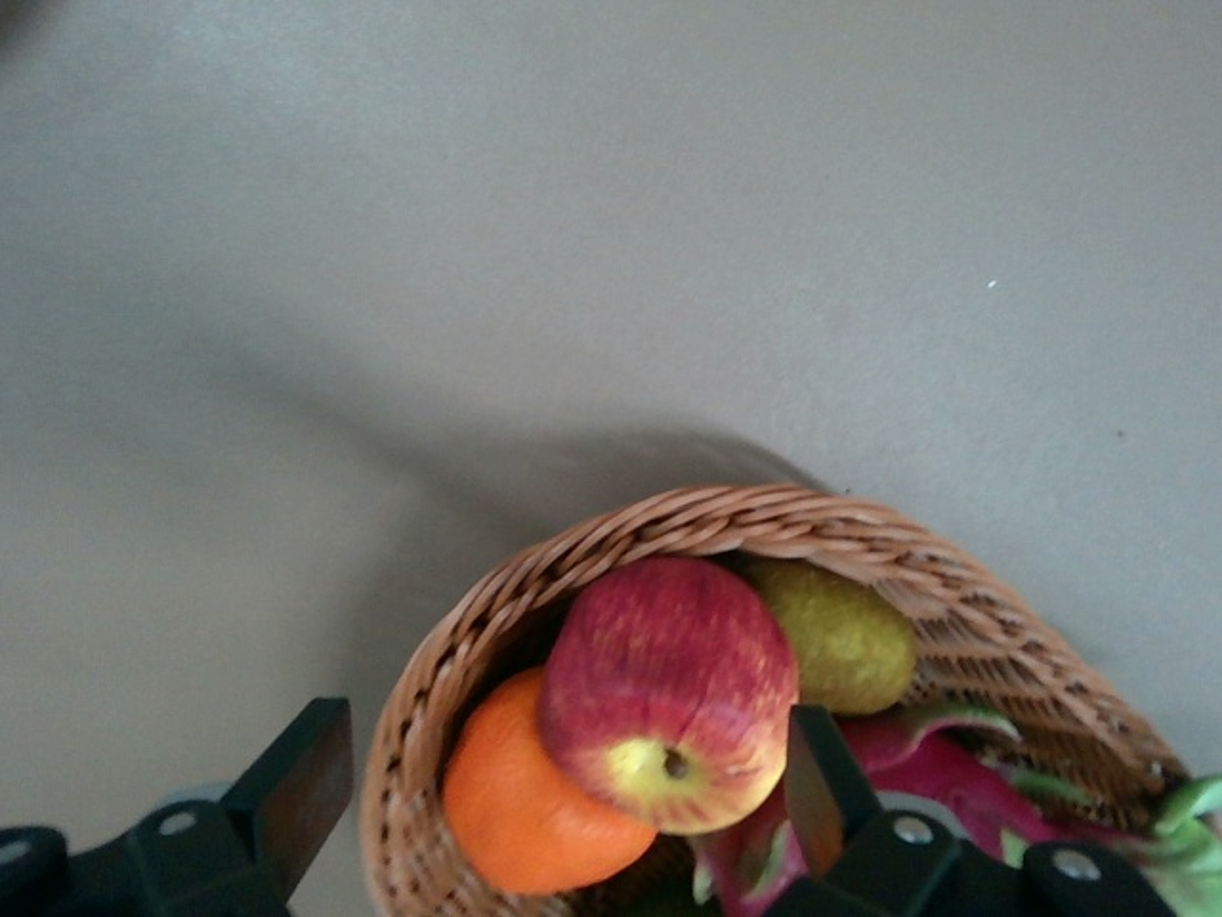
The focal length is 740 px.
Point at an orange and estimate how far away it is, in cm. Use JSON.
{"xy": [527, 830], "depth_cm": 22.2}
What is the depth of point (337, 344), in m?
0.264
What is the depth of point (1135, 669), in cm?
31.5
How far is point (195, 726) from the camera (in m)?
0.296
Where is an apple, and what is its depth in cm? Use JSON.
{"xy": [669, 696], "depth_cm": 17.9}
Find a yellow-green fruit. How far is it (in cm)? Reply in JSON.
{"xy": [854, 644], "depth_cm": 23.0}
